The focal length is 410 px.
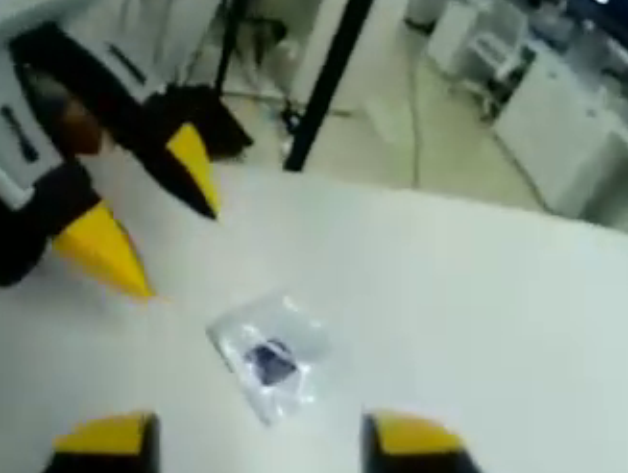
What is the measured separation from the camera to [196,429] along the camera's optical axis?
0.167m

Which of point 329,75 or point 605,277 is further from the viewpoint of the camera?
point 329,75

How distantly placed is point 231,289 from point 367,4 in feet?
1.459

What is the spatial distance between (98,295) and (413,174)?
6.143ft

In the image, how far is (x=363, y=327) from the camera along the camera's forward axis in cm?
24.2

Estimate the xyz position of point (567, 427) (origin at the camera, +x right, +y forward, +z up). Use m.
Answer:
(0.209, 0.249, -0.149)

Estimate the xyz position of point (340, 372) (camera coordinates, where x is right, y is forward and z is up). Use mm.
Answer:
(16, 217, -76)

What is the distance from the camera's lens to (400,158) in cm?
198.6

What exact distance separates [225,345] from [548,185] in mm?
2675

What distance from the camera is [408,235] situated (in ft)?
1.043

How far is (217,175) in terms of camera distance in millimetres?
281

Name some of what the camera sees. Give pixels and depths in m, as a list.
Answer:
- sachet (271, 354): 0.208 m

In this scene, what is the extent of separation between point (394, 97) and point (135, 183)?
2.478 metres

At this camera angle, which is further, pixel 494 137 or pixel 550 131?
pixel 494 137

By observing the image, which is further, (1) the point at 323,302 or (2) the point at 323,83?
(2) the point at 323,83

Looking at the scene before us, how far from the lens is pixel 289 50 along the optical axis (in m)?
1.791

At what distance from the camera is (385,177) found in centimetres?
181.4

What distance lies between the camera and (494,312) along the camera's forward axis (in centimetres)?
29.9
